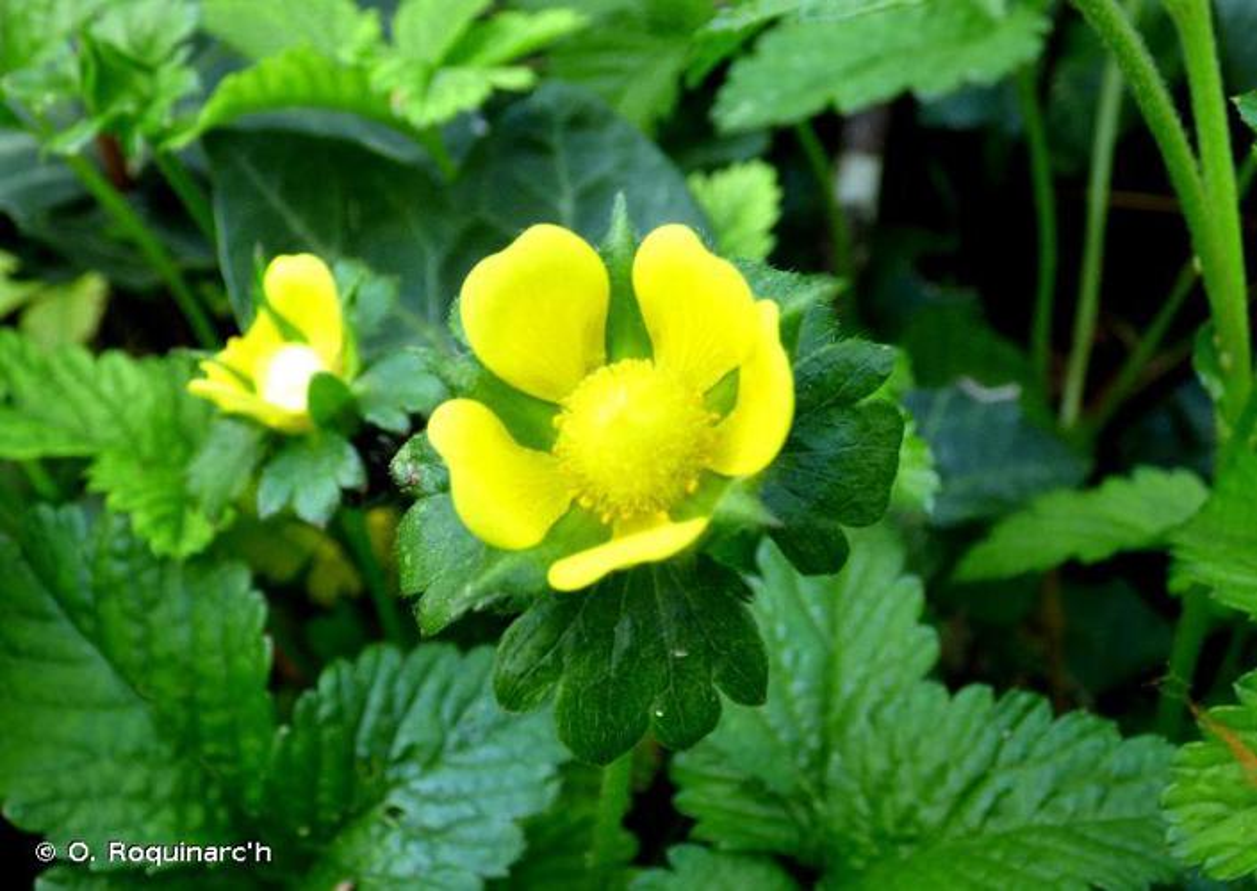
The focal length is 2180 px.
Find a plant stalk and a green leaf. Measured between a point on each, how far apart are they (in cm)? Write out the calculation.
Plant stalk: at (1042, 220), depth ≈ 18.4 cm
Green leaf: at (407, 772), depth ≈ 13.8 cm
Offset across the image ≈ 6.3 cm
Depth offset = 18.4 − 13.8 = 4.6 cm
Straight-line distance = √(offset across the image² + depth offset²) = √(6.3² + 4.6²) = 7.8 cm
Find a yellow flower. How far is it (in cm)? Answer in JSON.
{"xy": [617, 400], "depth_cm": 11.5}
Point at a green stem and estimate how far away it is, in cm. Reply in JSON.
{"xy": [1093, 243], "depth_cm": 18.2}
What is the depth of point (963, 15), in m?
0.174
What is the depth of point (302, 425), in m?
0.134
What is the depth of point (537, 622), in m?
0.112
